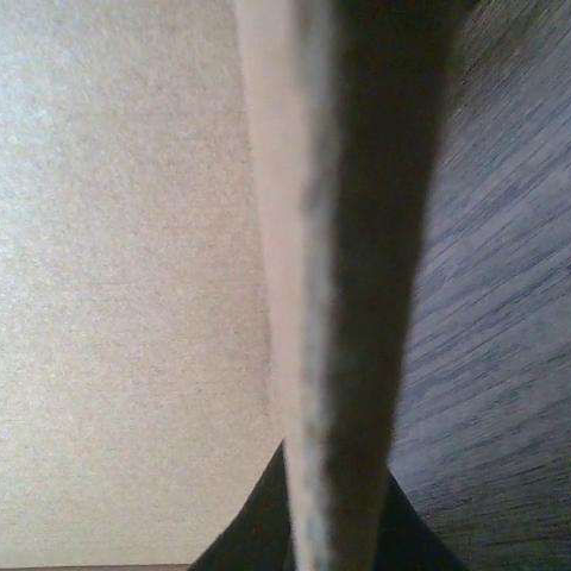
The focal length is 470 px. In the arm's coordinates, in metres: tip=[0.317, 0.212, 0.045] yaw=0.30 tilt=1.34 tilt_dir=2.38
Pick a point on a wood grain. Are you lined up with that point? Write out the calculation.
Wood grain: pixel (548, 445)
Where the gripper would land if lowered vertically: (462, 470)
Error right in the picture: about 0.024 m
Error up in the picture: about 0.000 m
Picture right, in the arm's axes = (cos(yaw), sin(yaw)) = (cos(0.30), sin(0.30)) = (0.955, 0.296)
Picture up, in the arm's axes = (-sin(yaw), cos(yaw)) = (-0.296, 0.955)
Move = error right * picture right + error up * picture up = 0.024 * (0.955, 0.296) + 0.000 * (-0.296, 0.955) = (0.023, 0.007) m
Goal = tip + move = (0.317, 0.212) + (0.023, 0.007) = (0.340, 0.219) m
Length of the move = sqrt(0.023^2 + 0.007^2) = 0.024 m
Lined up (within 0.02 m)? 0.024 >= 0.02, so no
